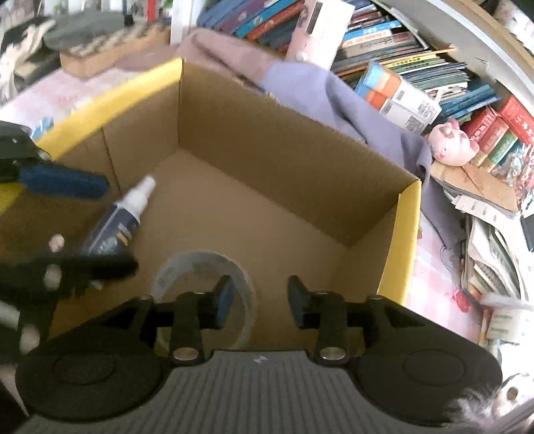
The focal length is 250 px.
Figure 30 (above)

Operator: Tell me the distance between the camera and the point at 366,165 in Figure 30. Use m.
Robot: 0.181
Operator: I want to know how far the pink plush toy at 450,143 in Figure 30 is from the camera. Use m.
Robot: 0.302
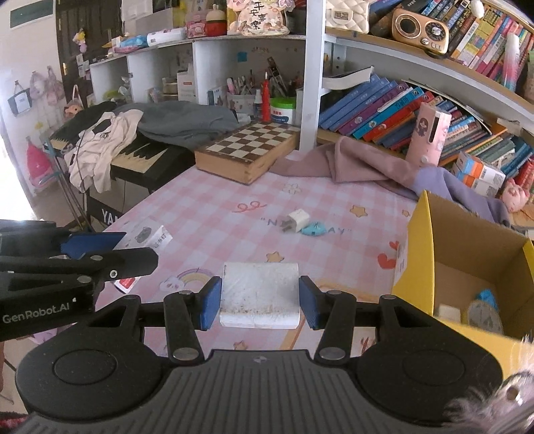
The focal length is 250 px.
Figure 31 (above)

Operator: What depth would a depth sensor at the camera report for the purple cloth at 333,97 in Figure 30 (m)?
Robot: 0.356
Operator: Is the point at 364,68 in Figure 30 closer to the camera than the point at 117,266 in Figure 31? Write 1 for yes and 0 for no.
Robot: 0
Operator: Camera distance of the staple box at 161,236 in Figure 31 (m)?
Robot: 0.168
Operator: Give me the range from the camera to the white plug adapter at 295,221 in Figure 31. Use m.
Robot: 0.390
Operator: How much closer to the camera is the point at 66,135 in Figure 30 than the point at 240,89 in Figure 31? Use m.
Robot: 0.662
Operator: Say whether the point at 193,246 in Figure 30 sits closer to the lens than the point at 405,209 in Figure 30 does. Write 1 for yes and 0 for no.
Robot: 0
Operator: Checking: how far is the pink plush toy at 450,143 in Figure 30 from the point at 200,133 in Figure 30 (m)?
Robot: 0.381
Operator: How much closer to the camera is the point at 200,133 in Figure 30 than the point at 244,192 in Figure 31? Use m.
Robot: 0.240
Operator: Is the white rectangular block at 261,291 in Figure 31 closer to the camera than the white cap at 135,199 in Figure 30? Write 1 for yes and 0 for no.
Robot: 1
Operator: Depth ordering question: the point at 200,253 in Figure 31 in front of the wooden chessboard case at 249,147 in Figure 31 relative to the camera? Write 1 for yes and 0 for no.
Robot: 1
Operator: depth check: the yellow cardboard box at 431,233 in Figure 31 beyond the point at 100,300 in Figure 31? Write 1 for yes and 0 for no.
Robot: 0
